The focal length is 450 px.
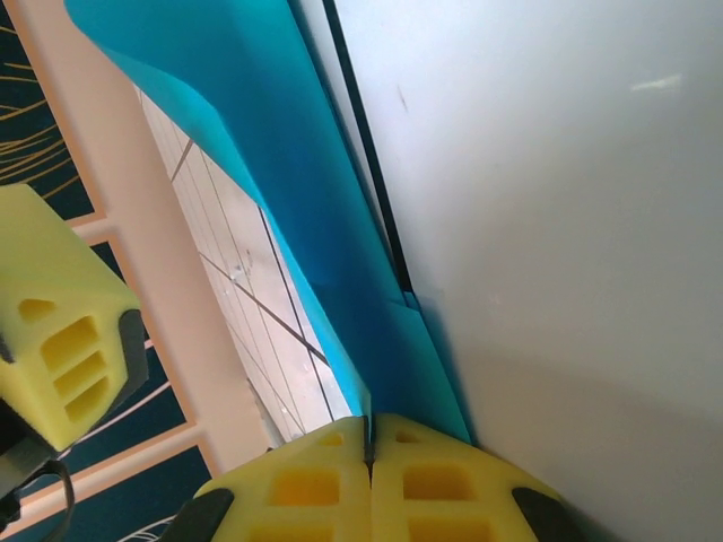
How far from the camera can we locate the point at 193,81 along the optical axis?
77 mm

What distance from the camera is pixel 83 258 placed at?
0.085 m

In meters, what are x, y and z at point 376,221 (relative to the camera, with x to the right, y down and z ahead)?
(0.003, -0.010, 0.079)

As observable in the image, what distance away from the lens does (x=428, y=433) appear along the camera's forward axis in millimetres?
80

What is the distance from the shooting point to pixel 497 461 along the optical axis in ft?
0.226

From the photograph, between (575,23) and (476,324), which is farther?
(476,324)

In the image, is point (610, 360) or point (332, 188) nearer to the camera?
point (610, 360)

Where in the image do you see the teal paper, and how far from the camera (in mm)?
(282, 203), 80 mm

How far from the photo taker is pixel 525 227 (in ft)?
0.158

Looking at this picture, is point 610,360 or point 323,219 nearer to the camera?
point 610,360

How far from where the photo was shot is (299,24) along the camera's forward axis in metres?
0.077

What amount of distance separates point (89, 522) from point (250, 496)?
797 mm

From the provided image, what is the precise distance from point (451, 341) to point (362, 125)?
38 mm

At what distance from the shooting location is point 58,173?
0.594 m

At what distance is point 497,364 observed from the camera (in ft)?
0.206

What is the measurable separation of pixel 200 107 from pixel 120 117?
634mm

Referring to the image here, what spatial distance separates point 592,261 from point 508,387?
0.088 feet

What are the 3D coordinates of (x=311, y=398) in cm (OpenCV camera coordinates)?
(-2.5, 6.0, 22.0)
